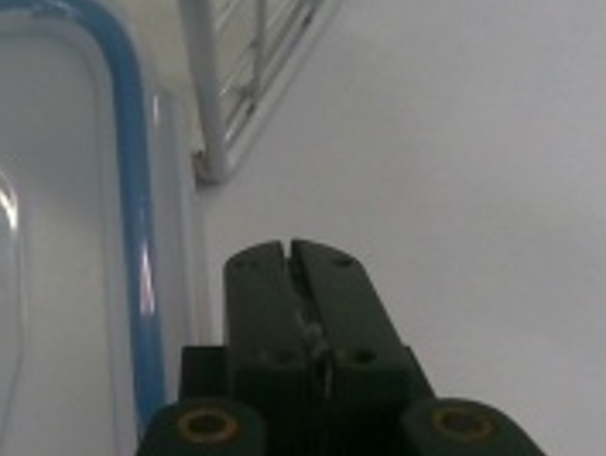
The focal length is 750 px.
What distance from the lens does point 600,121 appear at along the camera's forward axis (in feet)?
0.627

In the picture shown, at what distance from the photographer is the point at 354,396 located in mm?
81

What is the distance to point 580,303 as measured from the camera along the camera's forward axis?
0.182 meters

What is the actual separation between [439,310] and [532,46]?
0.070 m

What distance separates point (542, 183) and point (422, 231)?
0.104ft

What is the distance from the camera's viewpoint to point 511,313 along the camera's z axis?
7.08 inches

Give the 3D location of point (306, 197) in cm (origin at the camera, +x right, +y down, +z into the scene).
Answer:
(0.0, -0.7, 18.1)

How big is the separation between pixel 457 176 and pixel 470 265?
0.071 ft

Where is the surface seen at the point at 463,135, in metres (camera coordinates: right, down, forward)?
(0.038, -0.022, 0.186)

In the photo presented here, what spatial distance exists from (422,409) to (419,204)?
0.109 m

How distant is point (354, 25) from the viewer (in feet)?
0.619

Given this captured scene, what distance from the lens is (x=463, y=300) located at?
17.9 cm

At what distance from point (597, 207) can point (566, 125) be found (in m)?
0.021

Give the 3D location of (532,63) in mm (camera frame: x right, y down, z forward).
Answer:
(56, -40, 191)

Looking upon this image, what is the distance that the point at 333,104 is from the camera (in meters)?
0.185

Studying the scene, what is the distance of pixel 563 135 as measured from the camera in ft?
0.621

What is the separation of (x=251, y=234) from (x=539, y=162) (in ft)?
0.235

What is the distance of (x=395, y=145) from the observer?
184 millimetres
